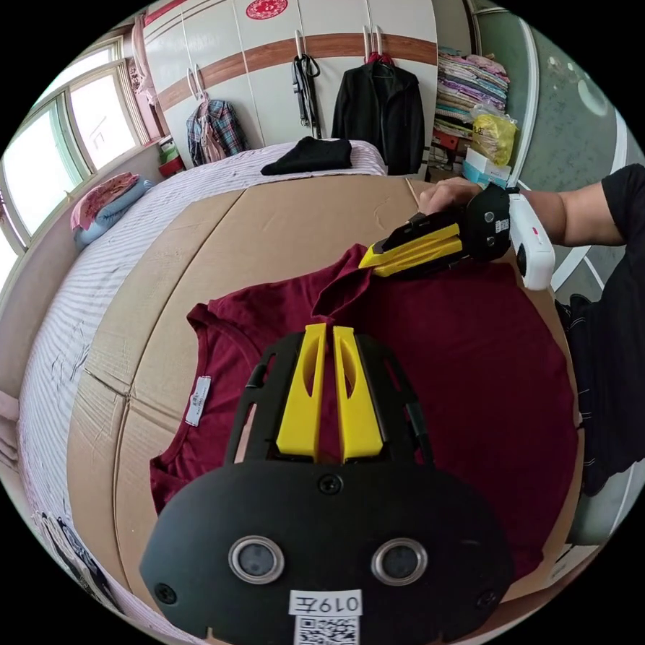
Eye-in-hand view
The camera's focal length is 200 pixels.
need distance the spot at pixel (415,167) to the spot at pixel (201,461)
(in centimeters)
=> 216.9 cm
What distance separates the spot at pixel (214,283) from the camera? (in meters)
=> 0.367 m
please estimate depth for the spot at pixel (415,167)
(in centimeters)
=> 137.8 cm
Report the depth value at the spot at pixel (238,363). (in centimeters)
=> 26.6 cm
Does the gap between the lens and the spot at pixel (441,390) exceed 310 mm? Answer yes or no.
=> no
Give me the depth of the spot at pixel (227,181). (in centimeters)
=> 76.3 cm
